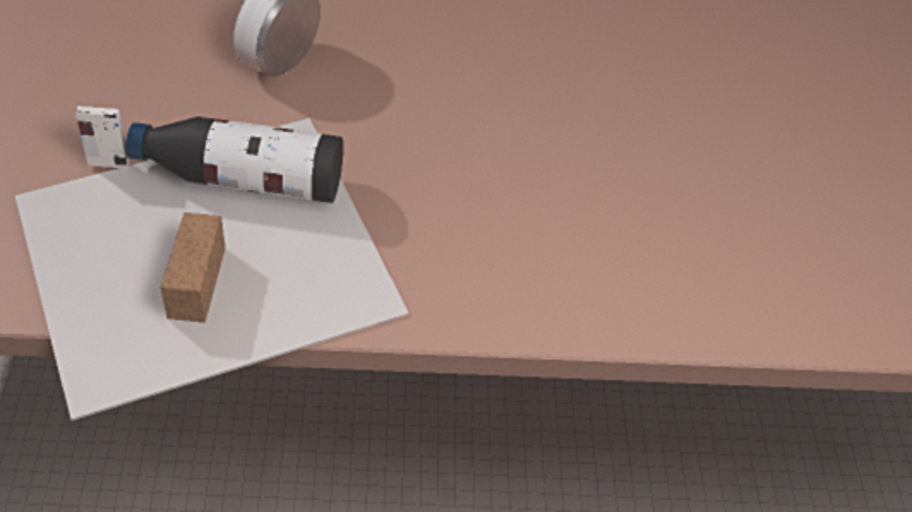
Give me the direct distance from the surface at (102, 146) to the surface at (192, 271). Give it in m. ~0.165 metres
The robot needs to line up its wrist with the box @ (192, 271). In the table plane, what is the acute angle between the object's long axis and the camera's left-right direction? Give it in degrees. ~86°
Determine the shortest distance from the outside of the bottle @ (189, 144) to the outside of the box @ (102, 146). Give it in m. ~0.005 metres
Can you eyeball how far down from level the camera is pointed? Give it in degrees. ~51°
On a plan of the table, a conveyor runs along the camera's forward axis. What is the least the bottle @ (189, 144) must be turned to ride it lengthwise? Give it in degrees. ~87°
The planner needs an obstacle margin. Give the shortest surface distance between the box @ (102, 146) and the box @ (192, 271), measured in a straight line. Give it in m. ~0.099 metres
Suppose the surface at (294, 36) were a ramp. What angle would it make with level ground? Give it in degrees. ~90°
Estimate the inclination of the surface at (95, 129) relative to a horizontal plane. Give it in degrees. ~90°
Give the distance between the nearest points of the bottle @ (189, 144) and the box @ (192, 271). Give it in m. ~0.047 metres
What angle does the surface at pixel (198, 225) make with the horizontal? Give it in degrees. ~0°
